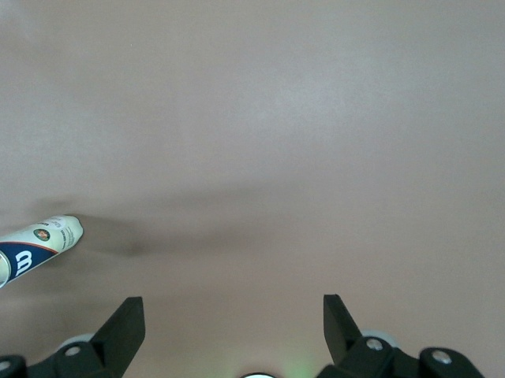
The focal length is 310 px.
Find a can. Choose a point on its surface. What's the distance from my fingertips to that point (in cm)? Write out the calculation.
Where the fingertips would meet: at (234, 301), depth ≈ 16.4 cm
Can: at (27, 248), depth ≈ 50.3 cm
Forward = object depth - fingertip depth = 50.3 - 16.4 = 33.9 cm
Right of the fingertips ≈ -36.7 cm
Down from the fingertips ≈ 3.7 cm
Total distance = √(forward² + right² + down²) = √(33.9² + (-36.7)² + 3.7²) = 50.1 cm
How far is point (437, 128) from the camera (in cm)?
61.1
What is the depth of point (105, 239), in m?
0.67
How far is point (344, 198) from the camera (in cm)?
63.9
